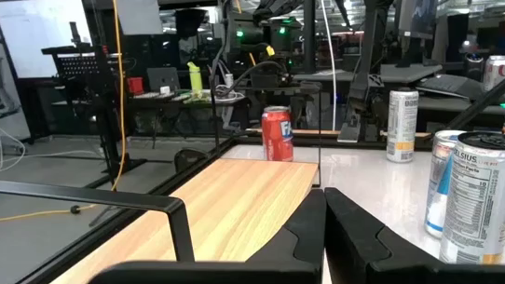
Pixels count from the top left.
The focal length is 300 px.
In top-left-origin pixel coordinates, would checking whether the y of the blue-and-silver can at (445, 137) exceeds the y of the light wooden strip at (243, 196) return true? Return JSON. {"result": "no"}
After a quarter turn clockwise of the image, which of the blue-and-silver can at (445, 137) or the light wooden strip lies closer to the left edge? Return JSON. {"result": "the light wooden strip"}
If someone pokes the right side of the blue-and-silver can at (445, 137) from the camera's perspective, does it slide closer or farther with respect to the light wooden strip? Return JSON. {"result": "closer"}
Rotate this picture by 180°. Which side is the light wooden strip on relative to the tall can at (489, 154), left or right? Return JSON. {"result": "right"}
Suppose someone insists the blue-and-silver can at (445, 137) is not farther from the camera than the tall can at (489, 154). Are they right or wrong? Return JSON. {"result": "wrong"}
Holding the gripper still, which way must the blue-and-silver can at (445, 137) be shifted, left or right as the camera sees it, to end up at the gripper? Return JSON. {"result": "left"}
